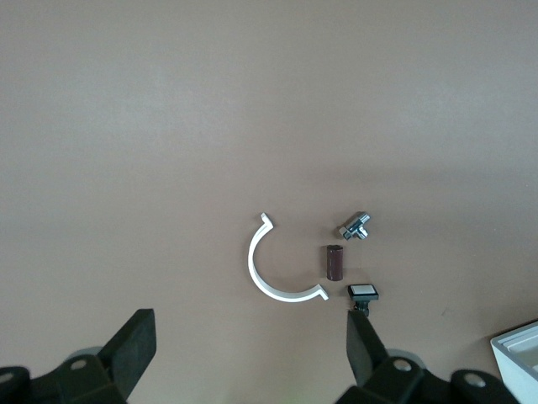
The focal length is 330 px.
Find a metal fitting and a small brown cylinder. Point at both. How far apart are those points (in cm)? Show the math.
Metal fitting: pixel (354, 229), depth: about 58.4 cm
Small brown cylinder: pixel (334, 252), depth: about 58.3 cm
Difference in the image plane: about 5.3 cm
Depth difference = 58.4 - 58.3 = 0.1 cm
Straight-line distance = sqrt(difference in the image plane^2 + depth difference^2) = sqrt(5.3^2 + 0.1^2) = 5.3 cm
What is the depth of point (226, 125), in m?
0.562
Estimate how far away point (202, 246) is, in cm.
60.5
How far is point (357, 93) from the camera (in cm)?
55.5
